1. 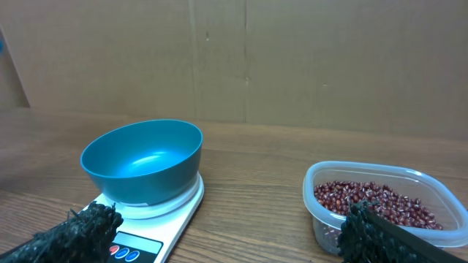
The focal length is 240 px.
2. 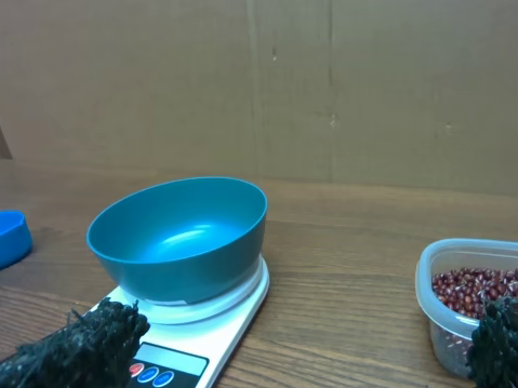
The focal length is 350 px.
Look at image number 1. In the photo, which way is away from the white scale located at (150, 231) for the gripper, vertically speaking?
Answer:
Up
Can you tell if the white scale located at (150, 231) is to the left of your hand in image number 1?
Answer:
Yes
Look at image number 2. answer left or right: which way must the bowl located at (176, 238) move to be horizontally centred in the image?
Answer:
Right
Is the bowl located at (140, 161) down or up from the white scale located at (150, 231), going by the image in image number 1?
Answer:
Up
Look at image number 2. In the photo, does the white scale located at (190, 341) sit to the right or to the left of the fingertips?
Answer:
Left
